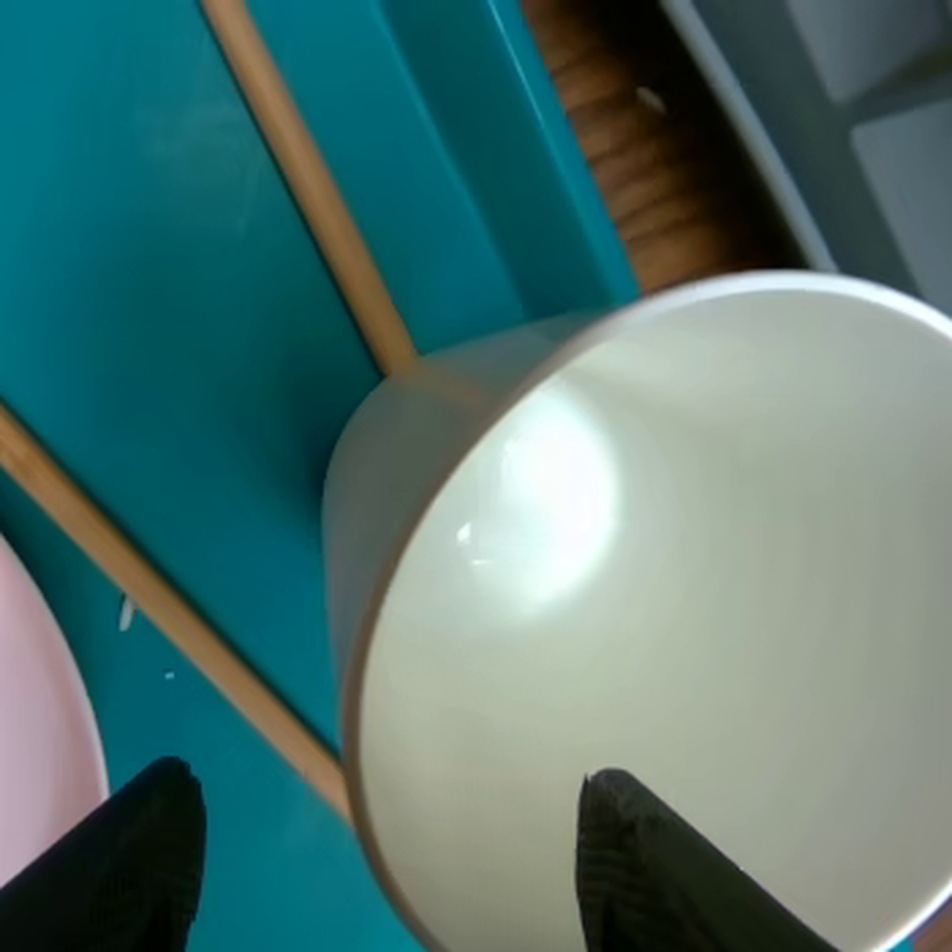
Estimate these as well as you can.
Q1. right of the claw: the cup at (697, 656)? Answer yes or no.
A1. Yes.

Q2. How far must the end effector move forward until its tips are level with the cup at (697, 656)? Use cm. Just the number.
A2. 4.4

